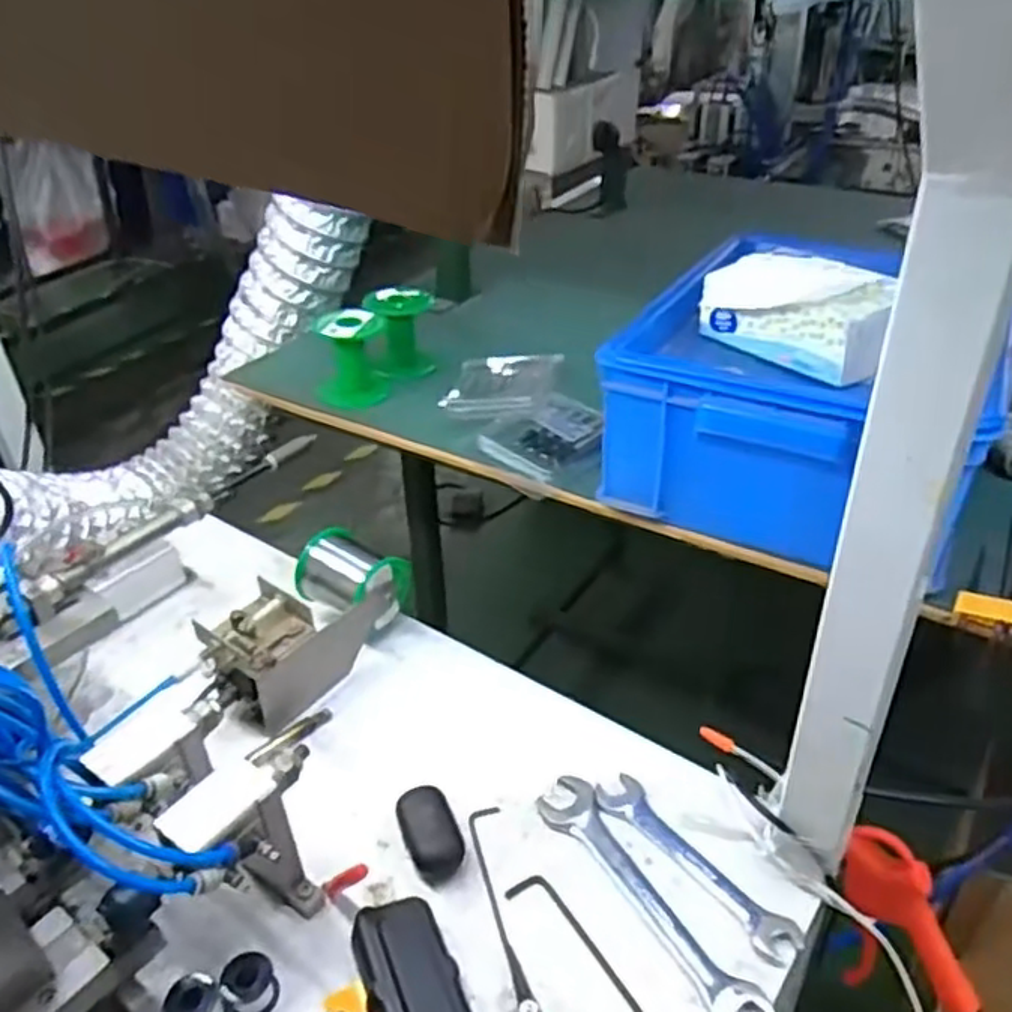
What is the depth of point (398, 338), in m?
0.816
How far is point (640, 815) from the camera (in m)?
0.557
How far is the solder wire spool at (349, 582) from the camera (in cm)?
73.4
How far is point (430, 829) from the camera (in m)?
0.558
